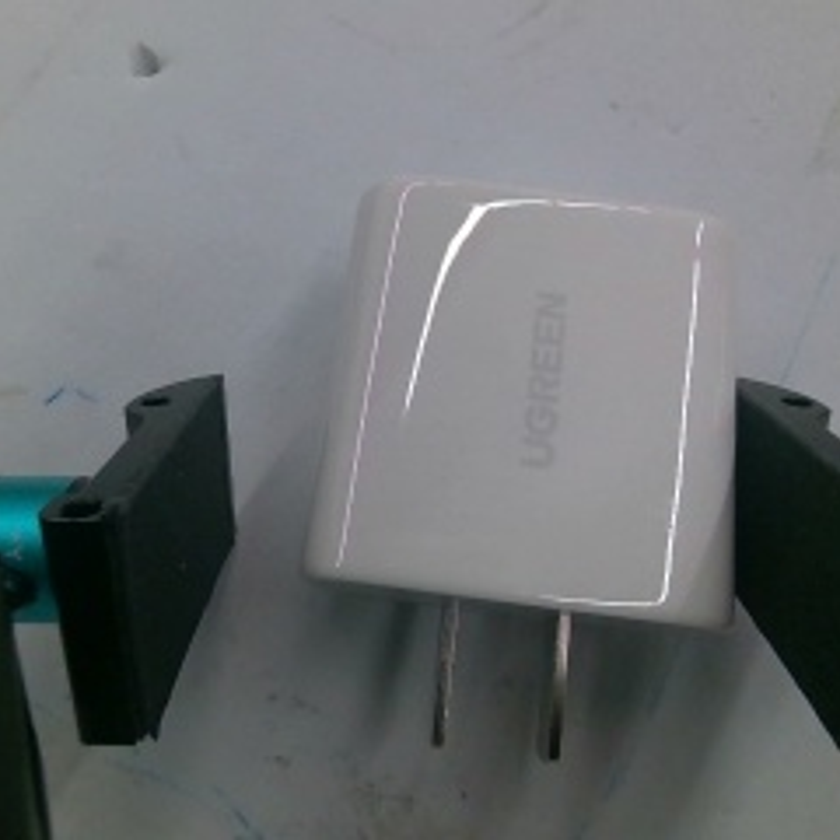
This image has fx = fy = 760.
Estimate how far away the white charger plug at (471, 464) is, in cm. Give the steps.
True span: about 4.3 cm
Endpoints: (328, 446), (730, 497)
Apparent span = sqrt((730 - 328)^2 + (497 - 446)^2) = 405 px
Depth = focal length * true span / apparent span = 760 * 4.3 / 405 = 8.1 cm
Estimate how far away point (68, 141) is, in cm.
12.1
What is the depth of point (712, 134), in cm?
12.6
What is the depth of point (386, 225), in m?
0.090
